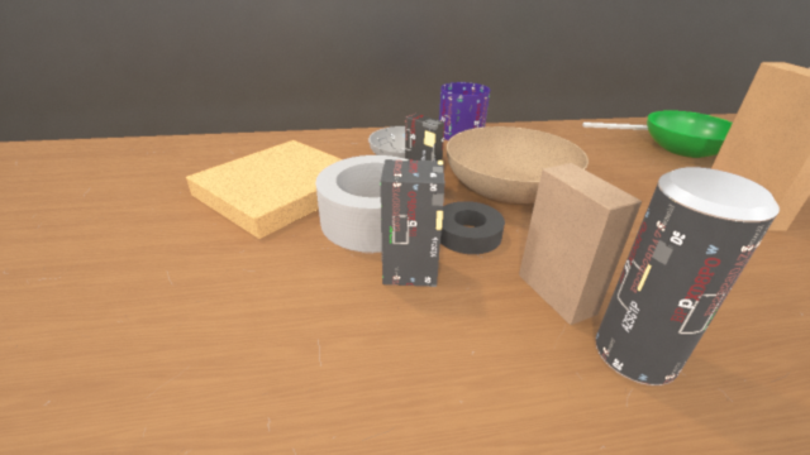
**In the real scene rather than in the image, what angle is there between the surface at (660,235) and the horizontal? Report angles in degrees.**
approximately 90 deg

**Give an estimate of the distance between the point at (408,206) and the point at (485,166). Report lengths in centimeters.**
approximately 25 centimeters

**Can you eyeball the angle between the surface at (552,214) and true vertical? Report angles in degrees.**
approximately 0 deg

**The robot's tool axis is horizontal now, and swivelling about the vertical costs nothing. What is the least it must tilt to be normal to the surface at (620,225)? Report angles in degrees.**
approximately 0 deg

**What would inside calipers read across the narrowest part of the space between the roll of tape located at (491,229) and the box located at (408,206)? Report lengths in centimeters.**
approximately 2 centimeters

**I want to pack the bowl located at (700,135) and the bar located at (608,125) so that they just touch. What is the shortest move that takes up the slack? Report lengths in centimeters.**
approximately 3 centimeters

